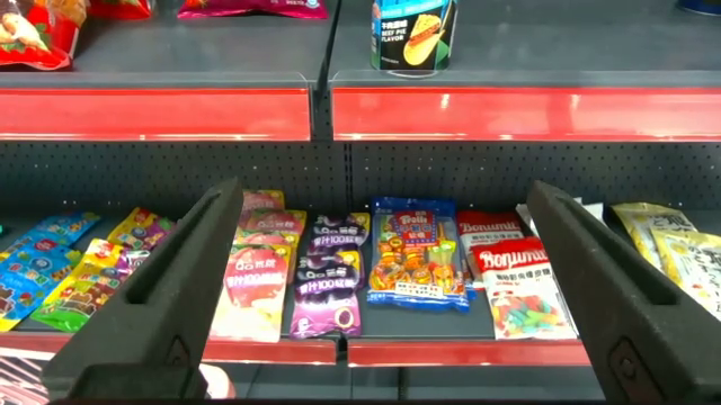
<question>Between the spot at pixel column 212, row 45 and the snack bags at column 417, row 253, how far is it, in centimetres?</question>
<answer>That's roughly 44.2 cm.</answer>
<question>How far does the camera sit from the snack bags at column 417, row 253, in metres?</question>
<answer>The snack bags at column 417, row 253 sits about 0.635 m away.</answer>
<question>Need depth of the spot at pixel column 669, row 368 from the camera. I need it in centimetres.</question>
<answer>The depth is 7.2 cm.</answer>
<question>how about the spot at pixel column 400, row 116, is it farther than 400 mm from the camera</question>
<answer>no</answer>
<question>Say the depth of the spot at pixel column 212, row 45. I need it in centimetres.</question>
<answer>I'd say 34.6 cm.</answer>
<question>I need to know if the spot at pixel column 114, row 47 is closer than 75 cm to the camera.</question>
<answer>yes</answer>
